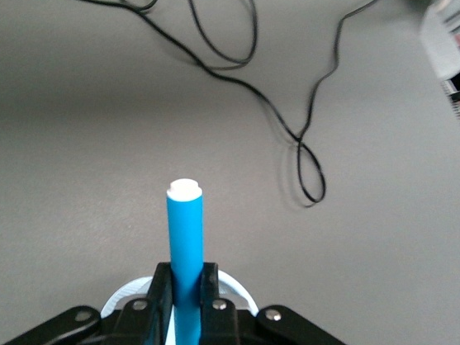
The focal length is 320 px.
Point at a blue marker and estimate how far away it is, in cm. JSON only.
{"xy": [185, 193], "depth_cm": 12.9}
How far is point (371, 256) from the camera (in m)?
0.361
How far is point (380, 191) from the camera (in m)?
0.399
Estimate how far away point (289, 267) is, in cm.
31.6
